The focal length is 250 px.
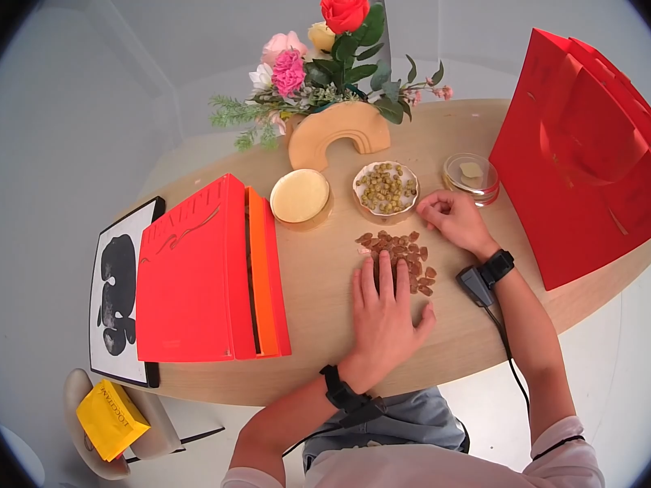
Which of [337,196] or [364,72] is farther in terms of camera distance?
[337,196]

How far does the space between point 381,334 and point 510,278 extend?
213mm

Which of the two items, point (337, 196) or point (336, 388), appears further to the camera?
point (337, 196)

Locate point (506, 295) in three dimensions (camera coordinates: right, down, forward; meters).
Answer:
(0.270, 0.077, 0.296)

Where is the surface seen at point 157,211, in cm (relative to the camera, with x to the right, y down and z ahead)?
(-45.5, -8.7, 56.0)

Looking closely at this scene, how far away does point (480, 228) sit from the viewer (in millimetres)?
332

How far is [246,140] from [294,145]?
3.44 inches

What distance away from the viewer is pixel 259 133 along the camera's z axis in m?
0.37

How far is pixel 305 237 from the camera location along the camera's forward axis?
46.0cm

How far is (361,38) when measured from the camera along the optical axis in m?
0.23

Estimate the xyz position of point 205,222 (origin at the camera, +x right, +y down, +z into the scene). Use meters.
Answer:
(-0.189, -0.035, 0.362)

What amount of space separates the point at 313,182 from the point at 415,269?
0.24m

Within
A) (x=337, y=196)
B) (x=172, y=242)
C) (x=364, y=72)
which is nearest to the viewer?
(x=364, y=72)

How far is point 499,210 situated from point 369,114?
31.3cm

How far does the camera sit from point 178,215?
0.40 metres

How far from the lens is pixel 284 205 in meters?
0.46

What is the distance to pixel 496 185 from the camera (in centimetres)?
38.6

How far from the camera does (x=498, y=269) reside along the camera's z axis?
30.1 centimetres

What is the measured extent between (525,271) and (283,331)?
441 mm

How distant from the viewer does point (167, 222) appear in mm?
410

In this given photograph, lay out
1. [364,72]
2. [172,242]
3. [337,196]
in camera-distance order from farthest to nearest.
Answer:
[337,196]
[172,242]
[364,72]

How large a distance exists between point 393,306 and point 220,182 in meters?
0.33
